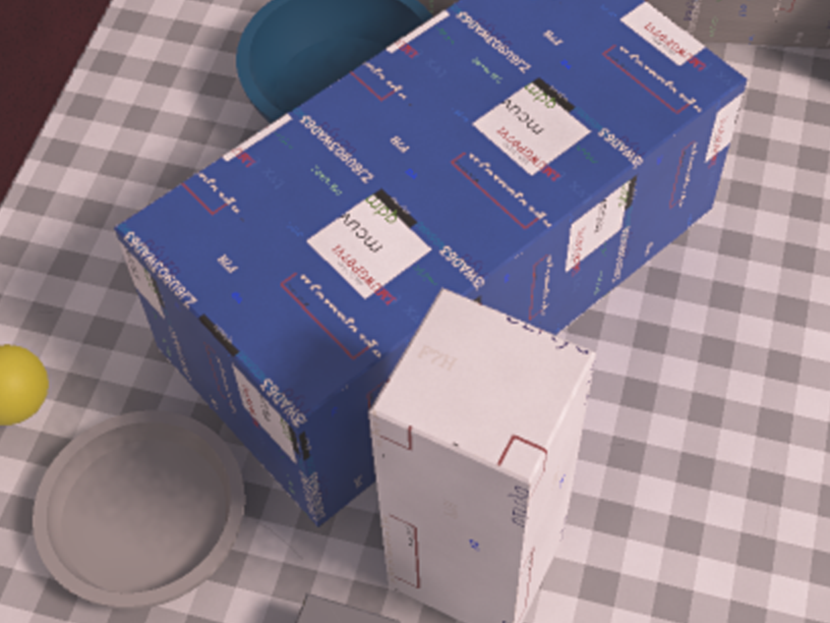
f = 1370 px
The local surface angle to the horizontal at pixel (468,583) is 90 deg.
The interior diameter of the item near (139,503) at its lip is 57 millimetres.
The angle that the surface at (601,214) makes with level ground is 90 deg.
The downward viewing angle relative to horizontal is 59 deg.
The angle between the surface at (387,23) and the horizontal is 67 deg.
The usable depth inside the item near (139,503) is 8 millimetres.
